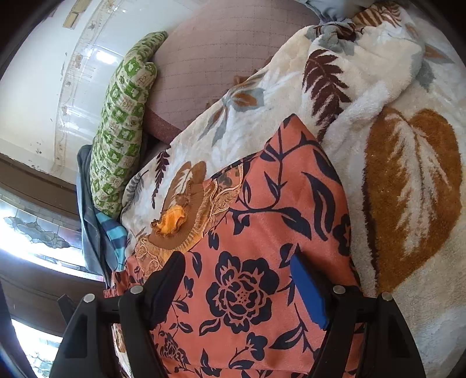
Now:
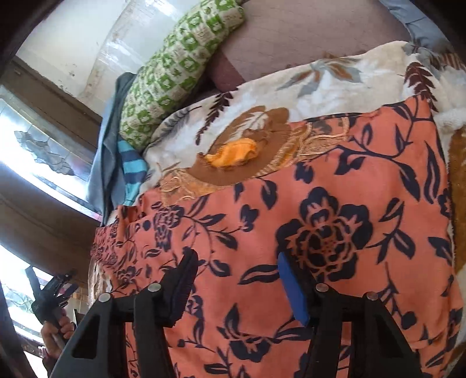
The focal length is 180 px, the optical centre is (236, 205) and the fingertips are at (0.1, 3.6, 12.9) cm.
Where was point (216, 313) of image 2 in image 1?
[194, 358]
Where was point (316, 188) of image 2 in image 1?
[222, 253]
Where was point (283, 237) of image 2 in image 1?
[211, 298]
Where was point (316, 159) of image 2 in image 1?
[219, 224]
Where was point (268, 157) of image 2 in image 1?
[192, 220]
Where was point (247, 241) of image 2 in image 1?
[192, 305]
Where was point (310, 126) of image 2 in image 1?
[216, 183]
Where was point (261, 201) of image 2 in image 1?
[193, 271]
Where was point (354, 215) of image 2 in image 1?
[256, 268]
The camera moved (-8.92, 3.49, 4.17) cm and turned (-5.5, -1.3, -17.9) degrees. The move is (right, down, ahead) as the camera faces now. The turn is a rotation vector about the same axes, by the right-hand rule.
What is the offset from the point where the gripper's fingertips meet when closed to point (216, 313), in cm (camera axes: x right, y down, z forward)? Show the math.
Same point in image 1: (194, 358)
Lens distortion: too large to triangulate
Depth by eye ≈ 14.1 cm
Right of the camera ≈ -1.8 cm
Down from the camera ≈ 9.9 cm
Offset = (right, down, depth) − fingertips = (-1.8, 9.9, 14.1) − (0.1, 3.6, 12.9) = (-1.9, 6.3, 1.2) cm
If I closed now, would that point be between the fingertips? no
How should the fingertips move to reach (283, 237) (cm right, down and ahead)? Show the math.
Same point in image 1: (211, 298)
Lens distortion: too large to triangulate
Depth by eye ≈ 13.6 cm
Right of the camera ≈ 3.7 cm
Down from the camera ≈ 2.5 cm
Offset = (right, down, depth) − fingertips = (3.7, 2.5, 13.6) − (0.1, 3.6, 12.9) = (3.6, -1.1, 0.7) cm
If I closed now, would that point be between the fingertips? maybe
